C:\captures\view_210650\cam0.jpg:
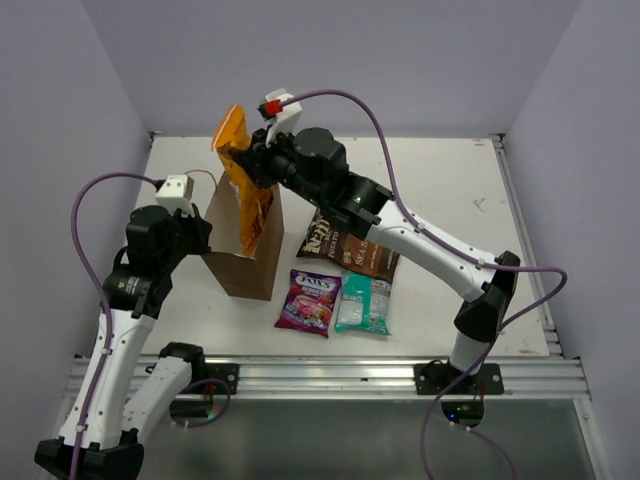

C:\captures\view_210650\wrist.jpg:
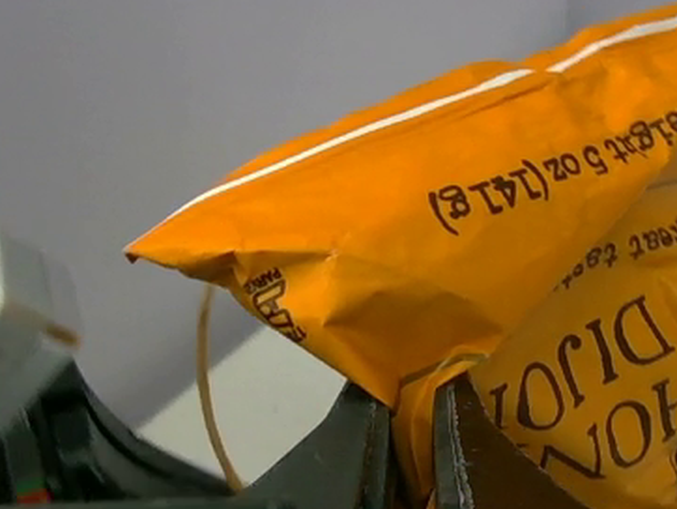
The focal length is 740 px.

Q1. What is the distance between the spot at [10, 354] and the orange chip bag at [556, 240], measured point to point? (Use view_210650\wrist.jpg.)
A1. approx. 13.4 centimeters

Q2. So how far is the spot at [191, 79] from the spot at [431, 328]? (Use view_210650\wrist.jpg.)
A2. approx. 50.2 centimeters

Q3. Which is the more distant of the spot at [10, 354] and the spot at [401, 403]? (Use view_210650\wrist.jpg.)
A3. the spot at [10, 354]

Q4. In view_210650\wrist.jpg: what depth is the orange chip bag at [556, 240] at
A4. approx. 12.2 centimeters

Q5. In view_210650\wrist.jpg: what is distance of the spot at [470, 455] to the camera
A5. approx. 9.1 centimeters

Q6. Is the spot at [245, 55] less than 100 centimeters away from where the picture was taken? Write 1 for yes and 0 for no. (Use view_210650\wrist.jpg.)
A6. 1

